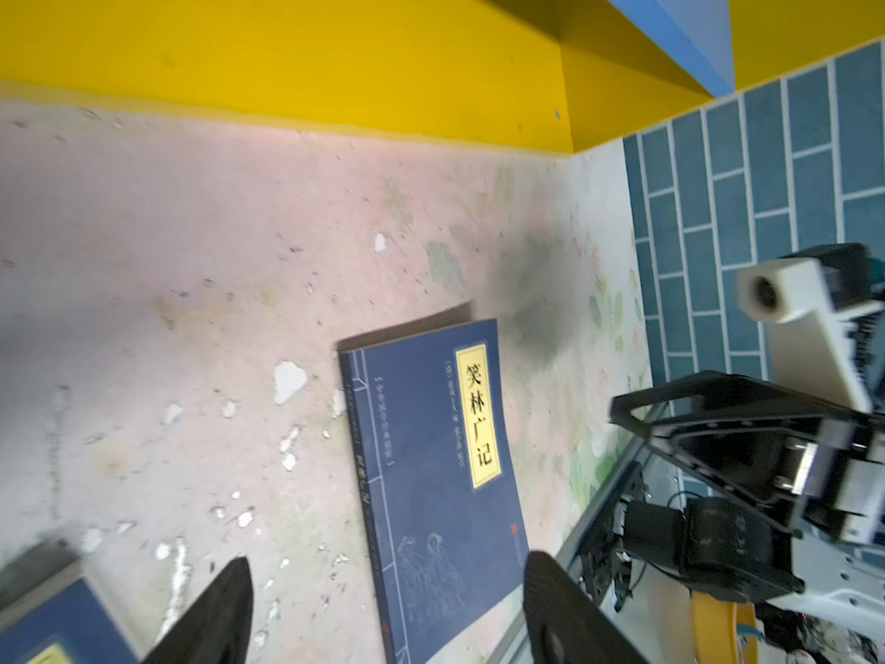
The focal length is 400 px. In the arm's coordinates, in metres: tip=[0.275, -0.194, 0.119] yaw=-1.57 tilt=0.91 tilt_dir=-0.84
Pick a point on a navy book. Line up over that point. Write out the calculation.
Navy book: at (420, 385)
Spot straight below the gripper: (205, 485)
Gap right in the image ≈ 0.124 m
Gap up in the image ≈ 0.038 m
Image right, in the arm's axes = (cos(yaw), sin(yaw)) = (cos(-1.57), sin(-1.57)) = (0.001, -1.000)
Image up, in the arm's axes = (-sin(yaw), cos(yaw)) = (1.000, 0.001)
Move = gap right · image right + gap up · image up = 0.124 · (0.001, -1.000) + 0.038 · (1.000, 0.001) = (0.038, -0.124) m
Target = tip + move = (0.275, -0.194) + (0.038, -0.124) = (0.313, -0.318) m
Length of the move = √(0.038² + (-0.124)²) = 0.130 m
Lined up before the move (within 0.02 m)? 0.130 ≥ 0.02, so no
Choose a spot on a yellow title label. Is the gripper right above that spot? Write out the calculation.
Yellow title label: at (471, 357)
Spot straight below the gripper: (205, 485)
Gap right in the image ≈ 0.172 m
Gap up in the image ≈ 0.056 m
Image right, in the arm's axes = (cos(yaw), sin(yaw)) = (cos(-1.57), sin(-1.57)) = (0.001, -1.000)
Image up, in the arm's axes = (-sin(yaw), cos(yaw)) = (1.000, 0.001)
Move = gap right · image right + gap up · image up = 0.172 · (0.001, -1.000) + 0.056 · (1.000, 0.001) = (0.056, -0.172) m
Target = tip + move = (0.275, -0.194) + (0.056, -0.172) = (0.331, -0.366) m
Length of the move = √(0.056² + (-0.172)²) = 0.181 m
Lined up (within 0.02 m)? 0.181 ≥ 0.02, so no
